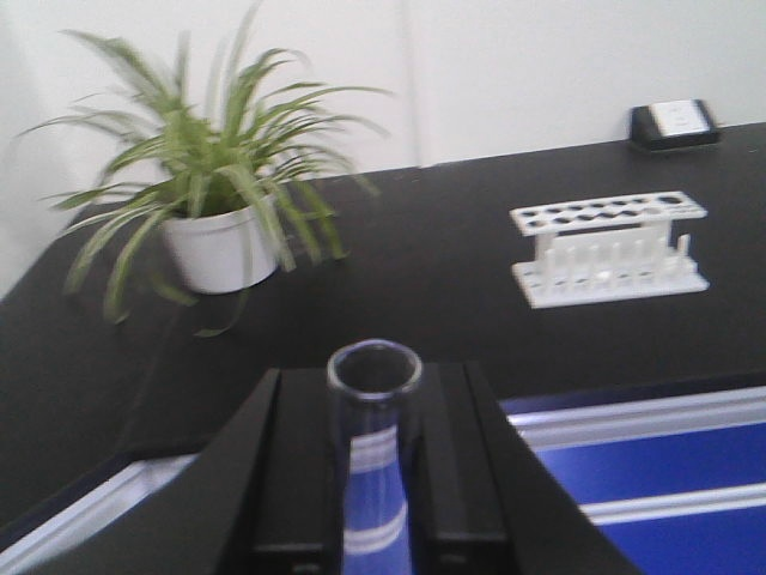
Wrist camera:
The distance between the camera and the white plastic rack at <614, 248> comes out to 30 inches.
